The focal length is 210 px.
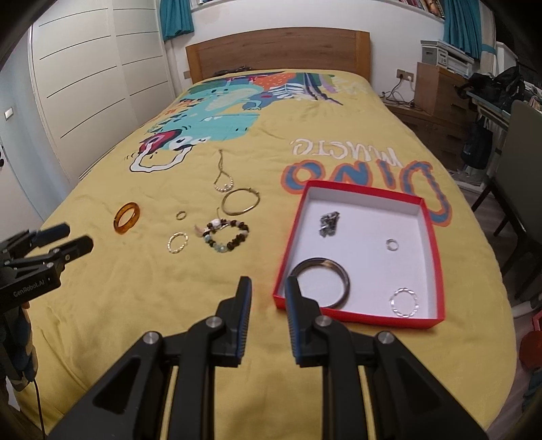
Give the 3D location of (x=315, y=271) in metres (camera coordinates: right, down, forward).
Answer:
(0.060, 0.056, 0.257)

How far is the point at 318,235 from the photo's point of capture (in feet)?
0.968

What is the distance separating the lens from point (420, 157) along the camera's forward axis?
17.02 inches

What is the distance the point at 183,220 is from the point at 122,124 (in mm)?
1436

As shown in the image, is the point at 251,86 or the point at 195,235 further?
the point at 251,86

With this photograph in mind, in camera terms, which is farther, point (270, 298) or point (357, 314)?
point (270, 298)

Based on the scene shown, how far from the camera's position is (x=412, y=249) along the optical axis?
25.3cm

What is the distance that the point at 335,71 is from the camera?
1.100 metres

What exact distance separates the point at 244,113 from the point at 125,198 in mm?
554

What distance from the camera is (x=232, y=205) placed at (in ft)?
1.162

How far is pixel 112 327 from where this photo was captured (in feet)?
0.701

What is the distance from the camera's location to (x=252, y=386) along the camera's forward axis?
166mm

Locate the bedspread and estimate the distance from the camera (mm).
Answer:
[136, 305], 239 mm

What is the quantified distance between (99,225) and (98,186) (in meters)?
0.260

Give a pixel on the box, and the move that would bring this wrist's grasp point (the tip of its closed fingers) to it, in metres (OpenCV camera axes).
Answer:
(432, 237), offset (0.231, -0.023, 0.096)

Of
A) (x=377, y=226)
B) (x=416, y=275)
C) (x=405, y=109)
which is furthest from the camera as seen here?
(x=405, y=109)

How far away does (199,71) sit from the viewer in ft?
4.660

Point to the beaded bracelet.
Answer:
[226, 235]

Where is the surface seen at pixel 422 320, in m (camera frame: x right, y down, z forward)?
(0.165, 0.099, 0.159)

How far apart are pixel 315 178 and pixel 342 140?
216 mm
